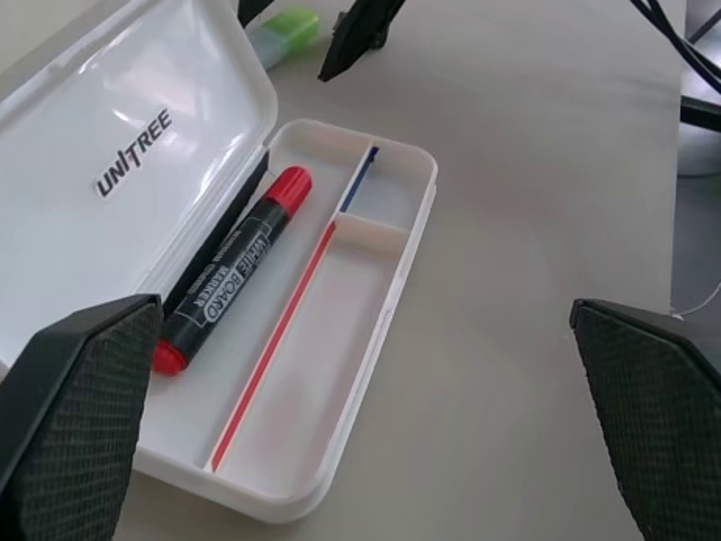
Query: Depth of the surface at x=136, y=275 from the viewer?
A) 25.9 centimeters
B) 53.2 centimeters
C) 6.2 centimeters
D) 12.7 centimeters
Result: A
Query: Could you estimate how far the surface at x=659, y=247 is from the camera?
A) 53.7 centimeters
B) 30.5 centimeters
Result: B
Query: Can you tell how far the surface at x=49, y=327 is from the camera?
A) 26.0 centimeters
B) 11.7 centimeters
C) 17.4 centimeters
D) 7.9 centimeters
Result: D
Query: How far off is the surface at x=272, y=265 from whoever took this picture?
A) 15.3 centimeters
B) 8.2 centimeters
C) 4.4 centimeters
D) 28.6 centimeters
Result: D
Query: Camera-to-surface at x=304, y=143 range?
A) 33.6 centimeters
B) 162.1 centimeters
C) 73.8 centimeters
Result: A
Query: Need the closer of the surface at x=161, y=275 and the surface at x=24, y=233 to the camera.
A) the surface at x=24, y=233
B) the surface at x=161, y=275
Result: A
